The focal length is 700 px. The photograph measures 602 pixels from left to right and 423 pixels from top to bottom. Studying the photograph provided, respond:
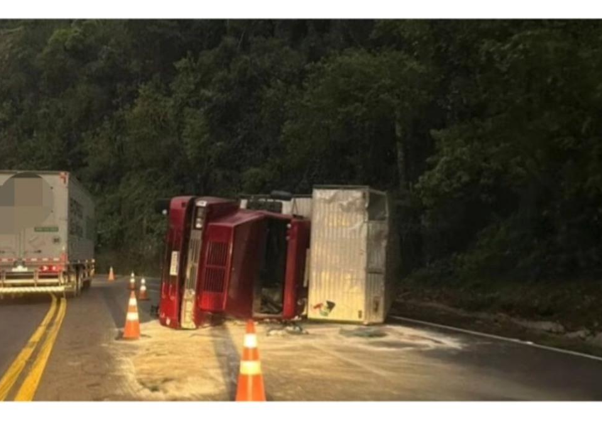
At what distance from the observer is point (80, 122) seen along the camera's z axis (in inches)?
570

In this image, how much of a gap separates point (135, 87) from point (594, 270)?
33.4 feet

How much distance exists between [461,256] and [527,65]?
4.11 meters

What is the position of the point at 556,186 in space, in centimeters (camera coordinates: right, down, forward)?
(402, -39, 1105)

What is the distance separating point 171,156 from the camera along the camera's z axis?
1510 cm

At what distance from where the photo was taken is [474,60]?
37.3 ft

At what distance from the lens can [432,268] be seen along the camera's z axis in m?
12.9

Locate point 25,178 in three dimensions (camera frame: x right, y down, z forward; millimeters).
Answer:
(-5078, -602, 12898)

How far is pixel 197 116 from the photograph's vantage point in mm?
15136

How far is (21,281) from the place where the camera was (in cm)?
1533

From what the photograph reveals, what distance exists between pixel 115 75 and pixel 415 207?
7.50 m

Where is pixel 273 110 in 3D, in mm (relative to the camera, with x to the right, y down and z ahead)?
(-517, -1912, 13240)

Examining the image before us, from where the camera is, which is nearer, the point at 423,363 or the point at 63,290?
the point at 423,363

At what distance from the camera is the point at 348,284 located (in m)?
10.4

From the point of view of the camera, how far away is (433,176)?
12.5m

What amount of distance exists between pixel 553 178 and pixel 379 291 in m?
3.24

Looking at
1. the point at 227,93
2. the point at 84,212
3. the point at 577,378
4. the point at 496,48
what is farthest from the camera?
the point at 84,212

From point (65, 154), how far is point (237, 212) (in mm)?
6046

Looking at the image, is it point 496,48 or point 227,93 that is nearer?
point 496,48

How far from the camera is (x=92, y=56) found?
15.5m

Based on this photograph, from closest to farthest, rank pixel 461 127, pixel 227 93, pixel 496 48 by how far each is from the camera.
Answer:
pixel 496 48 → pixel 461 127 → pixel 227 93

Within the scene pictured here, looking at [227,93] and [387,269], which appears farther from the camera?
[227,93]

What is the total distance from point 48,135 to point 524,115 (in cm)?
920
